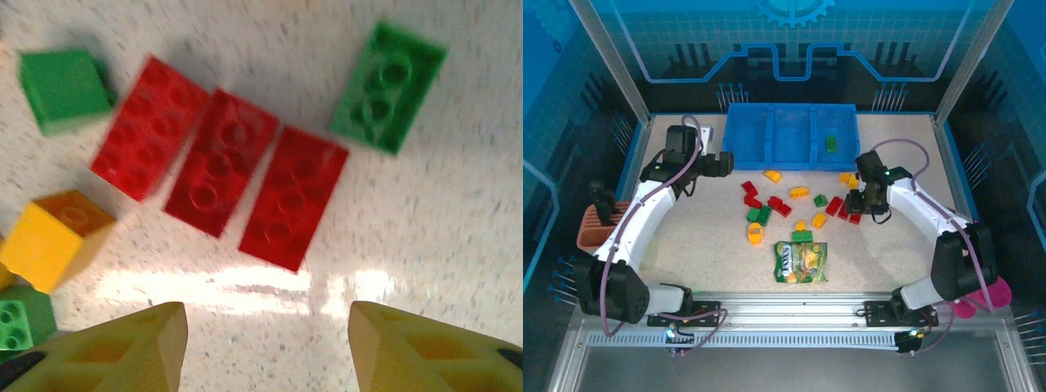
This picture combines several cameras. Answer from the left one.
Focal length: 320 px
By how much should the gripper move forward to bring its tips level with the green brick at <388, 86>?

7.7 centimetres

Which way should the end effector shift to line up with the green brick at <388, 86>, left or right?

right

